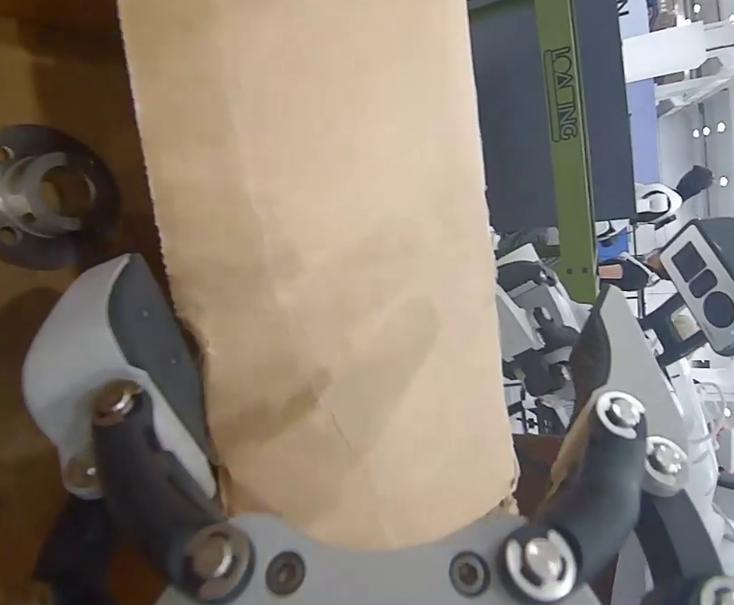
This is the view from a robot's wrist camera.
<question>Compared with point column 374, row 248, is point column 533, row 15 farther from the camera?</question>
<answer>yes</answer>
<question>Need depth of point column 11, row 314 from the camera. Tell me briefly.</question>
<answer>Looks like 166 mm.</answer>
<question>distance from camera to point column 288, row 422? Tell me briefly.</question>
<answer>The camera is 144 mm from point column 288, row 422.</answer>
<question>What's the depth of point column 560, row 180 in this frame? Tell me briefly.</question>
<answer>Depth: 747 mm.</answer>
<question>What depth would a depth sensor at the camera report for point column 65, row 399? Tell me briefly.</question>
<answer>It's roughly 83 mm from the lens.</answer>
<question>Can you tell how far point column 249, row 400 is from the camera? Tell me briefly.</question>
<answer>Looks like 140 mm.</answer>
<question>What's the 3D distance point column 249, row 400 to point column 288, row 422? Tell me briefly.</question>
<answer>It comes to 15 mm.</answer>
